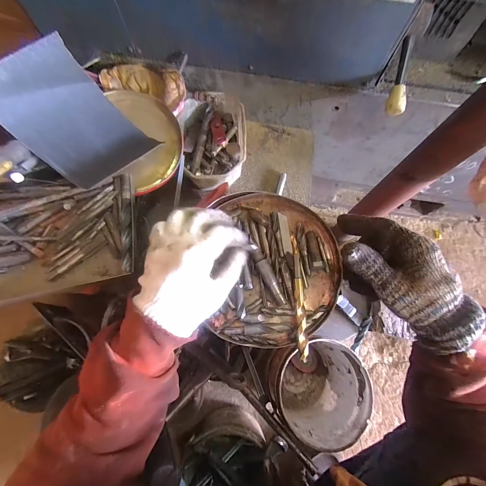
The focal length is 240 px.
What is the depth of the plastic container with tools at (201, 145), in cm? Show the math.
Edges: (211, 91), (211, 190)
True size ≈ 18.1 cm
Size in pixels = 190 − 91 = 99 px
Depth = focal length × true size ÷ size in pixels = 240 × 18.1 ÷ 99 = 43.9 cm
